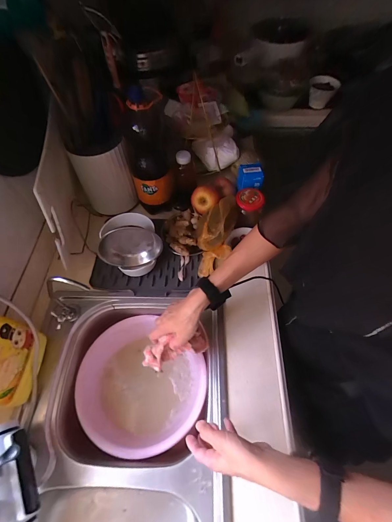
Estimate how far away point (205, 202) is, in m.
0.67
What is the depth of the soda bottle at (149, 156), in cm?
65.8
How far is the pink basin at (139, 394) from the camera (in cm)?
63.8
